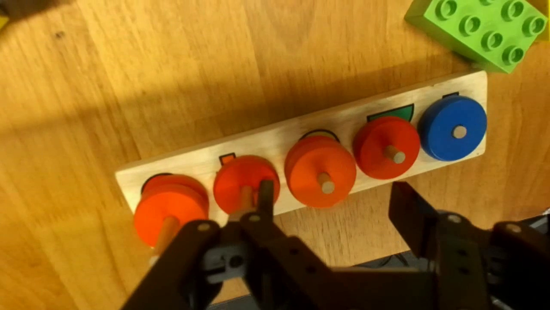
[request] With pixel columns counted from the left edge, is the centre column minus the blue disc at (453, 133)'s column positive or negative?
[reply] negative
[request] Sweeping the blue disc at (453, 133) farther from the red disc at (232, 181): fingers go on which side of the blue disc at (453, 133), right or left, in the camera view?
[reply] left
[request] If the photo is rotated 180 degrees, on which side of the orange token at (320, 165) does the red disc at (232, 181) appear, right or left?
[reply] right
